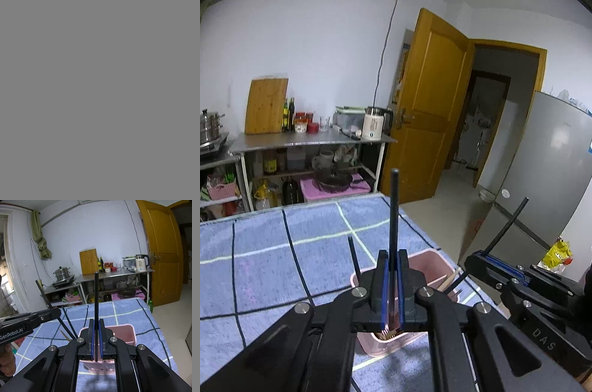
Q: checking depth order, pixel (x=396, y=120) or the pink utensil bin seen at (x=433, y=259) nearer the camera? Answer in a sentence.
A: Of pixel (x=396, y=120) and the pink utensil bin seen at (x=433, y=259), the lower depth value goes to the pink utensil bin seen at (x=433, y=259).
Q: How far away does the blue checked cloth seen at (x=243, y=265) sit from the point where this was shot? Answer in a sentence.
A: The blue checked cloth seen at (x=243, y=265) is at a depth of 0.29 m.
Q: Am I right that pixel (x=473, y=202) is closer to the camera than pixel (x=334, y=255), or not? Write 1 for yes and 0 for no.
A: 0
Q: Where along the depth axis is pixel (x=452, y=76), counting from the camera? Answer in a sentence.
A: The z-distance from the camera to pixel (x=452, y=76) is 1.46 m.
